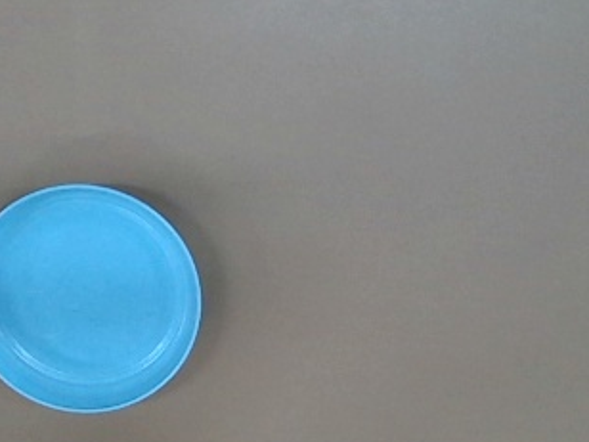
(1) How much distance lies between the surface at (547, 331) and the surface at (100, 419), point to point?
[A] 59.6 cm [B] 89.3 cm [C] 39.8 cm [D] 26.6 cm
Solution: C
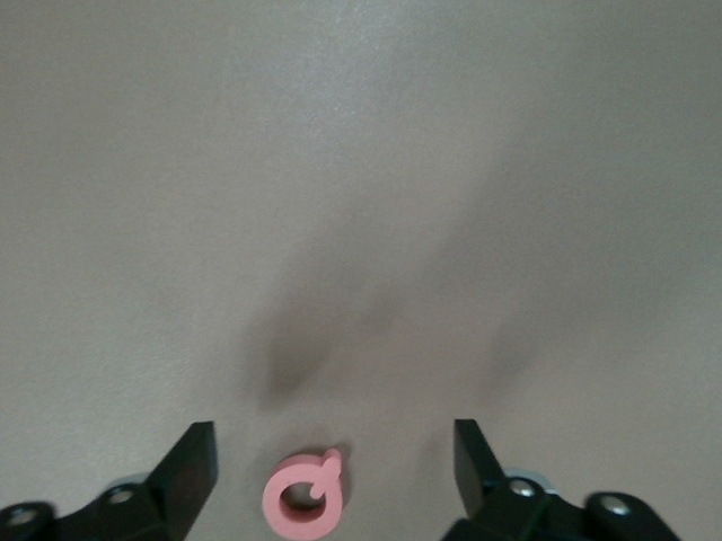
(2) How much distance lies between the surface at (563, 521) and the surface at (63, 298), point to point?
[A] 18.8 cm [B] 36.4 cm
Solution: A
